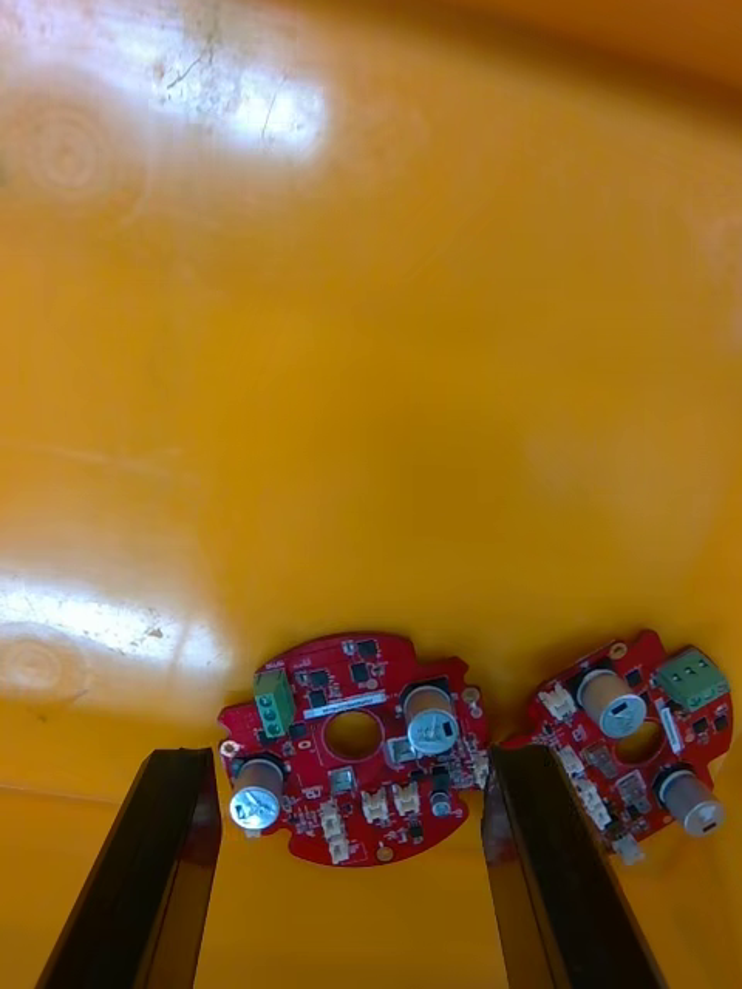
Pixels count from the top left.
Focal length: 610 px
The red circuit board at (390, 668) is the destination. Which way should the grey cylinder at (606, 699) be pushed: left or right?

left

Is the grey cylinder too wide to fit between gripper fingers opened all the way to 3 centimetres? Answer yes or no.

No

